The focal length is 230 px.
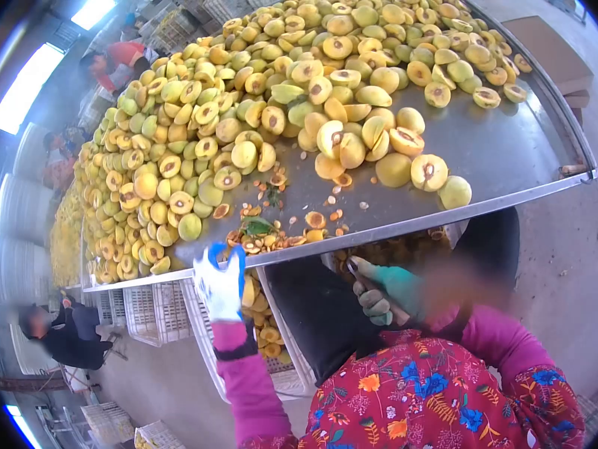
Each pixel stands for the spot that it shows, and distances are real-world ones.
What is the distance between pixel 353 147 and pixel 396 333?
357 mm

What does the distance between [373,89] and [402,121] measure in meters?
0.095

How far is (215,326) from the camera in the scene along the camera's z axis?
0.303 m

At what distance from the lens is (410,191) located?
41.1 centimetres

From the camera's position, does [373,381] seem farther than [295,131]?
No

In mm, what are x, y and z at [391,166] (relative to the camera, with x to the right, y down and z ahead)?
(170, -108, 393)

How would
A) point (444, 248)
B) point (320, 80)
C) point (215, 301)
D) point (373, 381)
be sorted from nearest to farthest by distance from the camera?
point (373, 381)
point (215, 301)
point (320, 80)
point (444, 248)

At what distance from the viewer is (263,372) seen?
31.3cm

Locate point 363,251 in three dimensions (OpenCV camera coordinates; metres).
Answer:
(0.179, 0.077, 0.624)

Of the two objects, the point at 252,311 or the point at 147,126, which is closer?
the point at 147,126

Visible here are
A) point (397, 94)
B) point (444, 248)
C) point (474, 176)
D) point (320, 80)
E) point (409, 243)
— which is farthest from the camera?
point (409, 243)

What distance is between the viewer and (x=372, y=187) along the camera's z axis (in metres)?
0.435

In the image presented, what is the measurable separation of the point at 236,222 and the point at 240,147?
0.181 m

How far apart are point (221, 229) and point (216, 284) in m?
0.271

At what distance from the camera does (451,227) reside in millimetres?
496

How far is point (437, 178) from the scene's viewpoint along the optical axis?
357 mm

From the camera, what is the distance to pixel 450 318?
0.829 feet

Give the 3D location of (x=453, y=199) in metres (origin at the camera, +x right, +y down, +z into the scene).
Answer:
(0.271, -0.046, 0.336)

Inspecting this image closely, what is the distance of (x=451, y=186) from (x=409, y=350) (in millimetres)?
284

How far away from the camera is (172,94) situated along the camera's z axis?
50.8cm

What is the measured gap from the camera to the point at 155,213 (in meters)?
0.587

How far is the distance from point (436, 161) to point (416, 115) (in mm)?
116

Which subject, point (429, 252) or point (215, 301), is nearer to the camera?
point (215, 301)
